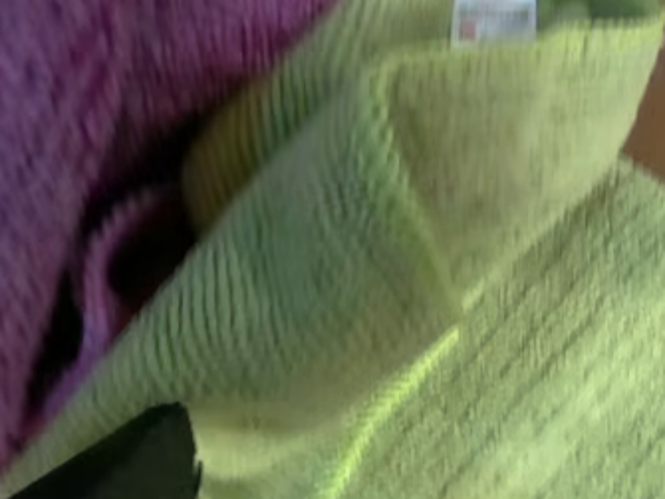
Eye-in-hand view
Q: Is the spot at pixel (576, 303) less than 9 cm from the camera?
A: no
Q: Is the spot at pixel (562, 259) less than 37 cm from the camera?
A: yes
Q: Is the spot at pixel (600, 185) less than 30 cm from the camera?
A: yes
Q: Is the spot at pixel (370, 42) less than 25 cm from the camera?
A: yes
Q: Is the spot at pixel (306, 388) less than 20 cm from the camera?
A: yes
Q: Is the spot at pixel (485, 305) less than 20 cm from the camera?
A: yes
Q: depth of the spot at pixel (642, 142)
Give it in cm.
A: Roughly 15.5 cm.
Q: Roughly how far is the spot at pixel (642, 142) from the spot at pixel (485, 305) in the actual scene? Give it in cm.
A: 5.9 cm or so.
